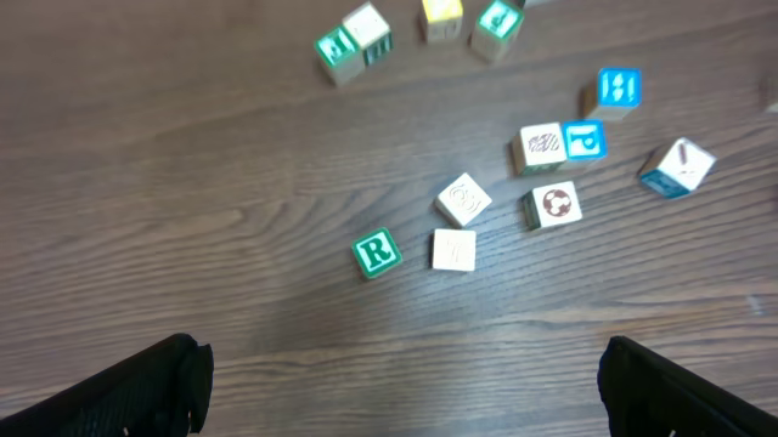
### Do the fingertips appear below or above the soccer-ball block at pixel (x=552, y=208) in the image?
below

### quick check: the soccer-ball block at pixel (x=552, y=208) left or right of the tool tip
right

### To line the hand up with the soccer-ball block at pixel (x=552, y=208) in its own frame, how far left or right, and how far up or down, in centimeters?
right: 12.1 centimeters; down: 4.9 centimeters

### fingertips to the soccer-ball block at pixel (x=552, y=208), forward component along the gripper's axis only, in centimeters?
about 19.6 centimeters

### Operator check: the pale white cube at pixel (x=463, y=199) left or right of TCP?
right

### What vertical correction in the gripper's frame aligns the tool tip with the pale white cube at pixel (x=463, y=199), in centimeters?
down: 4.5 centimeters

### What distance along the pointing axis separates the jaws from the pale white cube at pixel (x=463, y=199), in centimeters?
about 20.2 centimeters

